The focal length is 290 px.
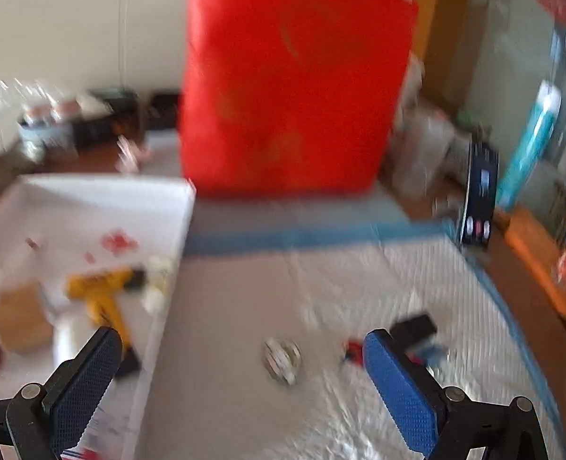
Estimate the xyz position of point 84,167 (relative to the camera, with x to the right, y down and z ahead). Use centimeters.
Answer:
(-31.1, -10.8, 37.9)

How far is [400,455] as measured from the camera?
0.16 m

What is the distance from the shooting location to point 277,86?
0.28 metres

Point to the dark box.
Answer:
(479,194)

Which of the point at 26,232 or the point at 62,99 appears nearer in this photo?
the point at 26,232

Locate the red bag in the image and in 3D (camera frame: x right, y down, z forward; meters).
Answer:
[293,85], at (0.015, -0.152, 0.281)

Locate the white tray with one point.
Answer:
(170, 246)

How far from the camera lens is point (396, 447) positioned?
0.556ft

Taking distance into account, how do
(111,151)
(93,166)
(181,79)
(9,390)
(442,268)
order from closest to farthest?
(9,390) < (442,268) < (93,166) < (111,151) < (181,79)

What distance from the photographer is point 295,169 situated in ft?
1.15

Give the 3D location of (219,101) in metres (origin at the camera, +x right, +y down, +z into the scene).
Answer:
(-0.060, -0.131, 0.272)

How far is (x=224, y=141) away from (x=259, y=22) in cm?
13.4

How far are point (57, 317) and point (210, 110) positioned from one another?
24.9 centimetres

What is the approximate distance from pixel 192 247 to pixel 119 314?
108mm

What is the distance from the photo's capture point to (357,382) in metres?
0.21

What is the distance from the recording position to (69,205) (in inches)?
11.67

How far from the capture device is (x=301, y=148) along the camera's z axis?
1.089 feet

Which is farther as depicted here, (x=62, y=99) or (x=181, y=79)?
(x=181, y=79)

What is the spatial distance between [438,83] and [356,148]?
640mm

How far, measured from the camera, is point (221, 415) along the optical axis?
172mm

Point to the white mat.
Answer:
[340, 439]
